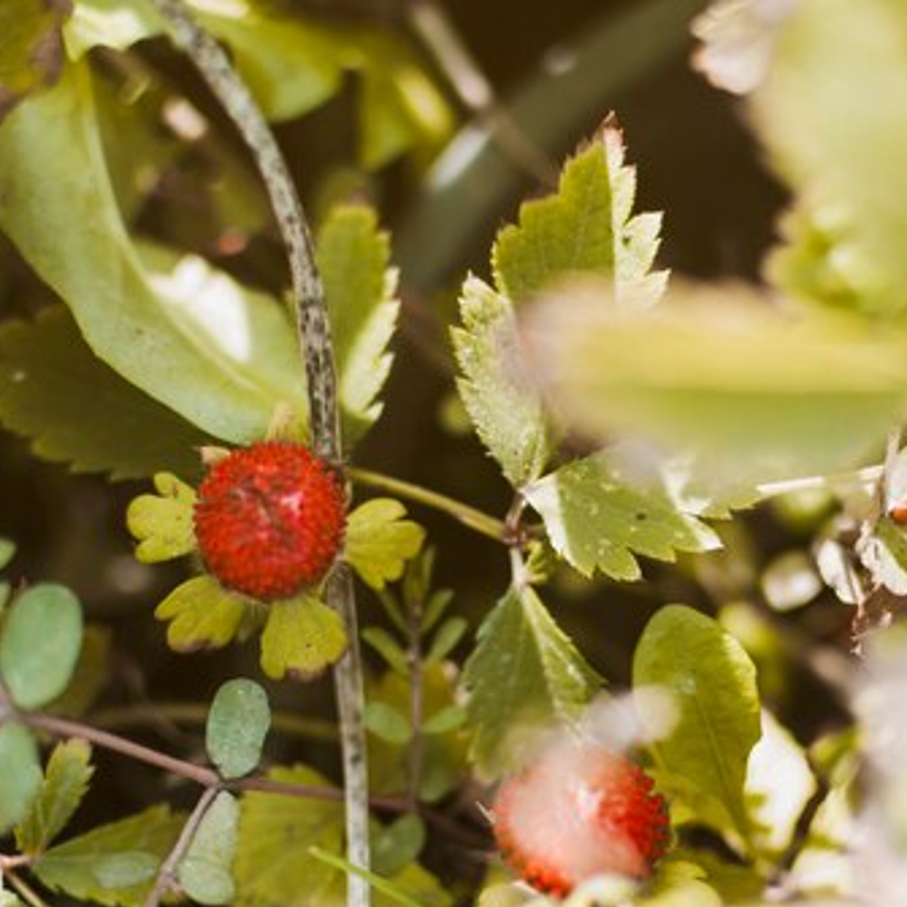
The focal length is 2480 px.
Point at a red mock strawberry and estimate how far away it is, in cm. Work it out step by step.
Position in the image: (580, 819)
Edges: (494, 824), (670, 816)
Apparent span = √((670 − 494)² + (824 − 816)²) = 176 px
Real span ≈ 1.2 cm
Distance from the camera = focal length × real span / apparent span = 2480 × 1.2 / 176 = 16.9 cm
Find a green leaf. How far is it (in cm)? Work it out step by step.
Position in the image: (117, 272)
Edges: (6, 123), (250, 439)
Apparent span = √((250 − 6)² + (439 − 123)²) = 399 px
Real span ≈ 3.1 cm
Distance from the camera = focal length × real span / apparent span = 2480 × 3.1 / 399 = 19.3 cm
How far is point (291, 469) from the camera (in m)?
0.17
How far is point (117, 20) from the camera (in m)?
0.19
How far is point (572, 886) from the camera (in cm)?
16.9
